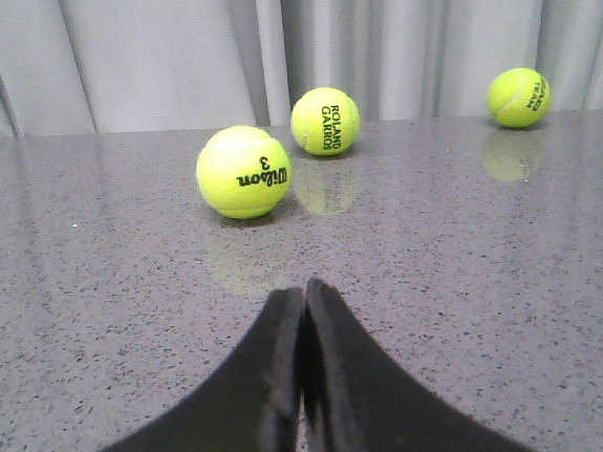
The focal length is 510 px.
Question: Please report the distance between the lens and the Wilson ball at pixel (x=244, y=172).
(A) 50.6 cm
(B) 74.2 cm
(C) 34.5 cm
Answer: C

Question: I'm trying to figure out if the spot at (x=100, y=389) or the spot at (x=330, y=387) is closer to the camera. Which?
(A) the spot at (x=330, y=387)
(B) the spot at (x=100, y=389)
Answer: A

Question: Please tell me the depth of the spot at (x=477, y=74) as seen from the camera.
(A) 29.7 cm
(B) 62.7 cm
Answer: B

Question: Let me know the depth of the spot at (x=477, y=446).
(A) 6.2 cm
(B) 8.9 cm
Answer: A

Question: Compute the depth of the spot at (x=8, y=307) in camera coordinates.
(A) 15.0 cm
(B) 29.0 cm
(C) 7.8 cm
Answer: B

